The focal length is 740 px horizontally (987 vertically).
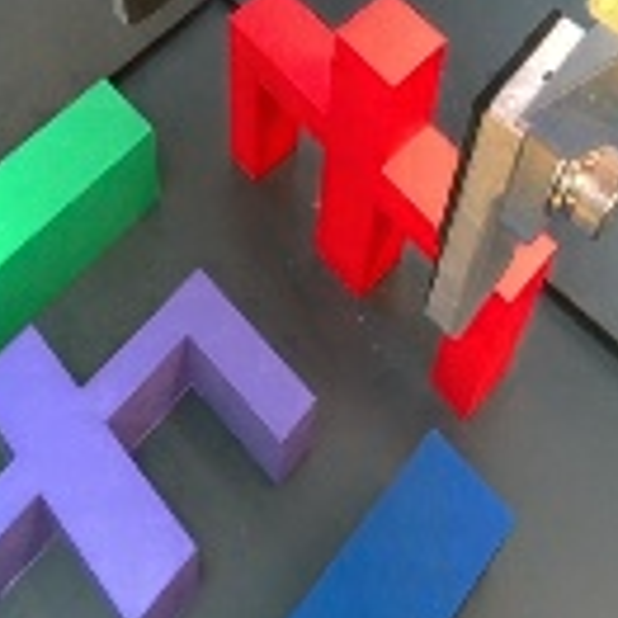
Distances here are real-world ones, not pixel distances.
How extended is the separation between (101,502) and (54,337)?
86mm

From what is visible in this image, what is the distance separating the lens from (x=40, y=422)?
0.896 ft

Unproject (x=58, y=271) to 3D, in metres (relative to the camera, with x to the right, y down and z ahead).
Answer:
(-0.114, -0.013, 0.328)

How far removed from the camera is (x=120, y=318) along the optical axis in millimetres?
331

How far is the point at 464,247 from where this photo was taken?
0.457 feet

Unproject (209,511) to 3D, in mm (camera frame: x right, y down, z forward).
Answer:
(-40, 61, 296)

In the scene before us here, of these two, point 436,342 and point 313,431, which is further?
point 436,342

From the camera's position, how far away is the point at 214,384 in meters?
0.299

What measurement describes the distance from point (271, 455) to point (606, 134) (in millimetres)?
200

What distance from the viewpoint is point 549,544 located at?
0.302 m

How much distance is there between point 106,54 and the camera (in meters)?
0.383

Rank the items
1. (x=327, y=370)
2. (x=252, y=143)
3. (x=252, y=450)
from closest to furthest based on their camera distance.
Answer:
(x=252, y=450)
(x=327, y=370)
(x=252, y=143)

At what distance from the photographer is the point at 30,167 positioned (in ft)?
1.044

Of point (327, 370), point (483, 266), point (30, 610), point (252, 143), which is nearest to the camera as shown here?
point (483, 266)

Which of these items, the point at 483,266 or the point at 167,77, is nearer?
the point at 483,266

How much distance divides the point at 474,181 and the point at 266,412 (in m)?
0.166

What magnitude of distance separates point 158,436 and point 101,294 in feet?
0.203

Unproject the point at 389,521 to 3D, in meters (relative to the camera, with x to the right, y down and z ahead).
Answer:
(0.027, 0.055, 0.261)

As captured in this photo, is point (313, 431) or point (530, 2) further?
point (530, 2)

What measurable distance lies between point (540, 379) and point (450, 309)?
20.1 centimetres

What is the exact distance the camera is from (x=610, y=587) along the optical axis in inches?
11.70

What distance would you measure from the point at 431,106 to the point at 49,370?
0.169 metres

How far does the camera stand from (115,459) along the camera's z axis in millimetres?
270
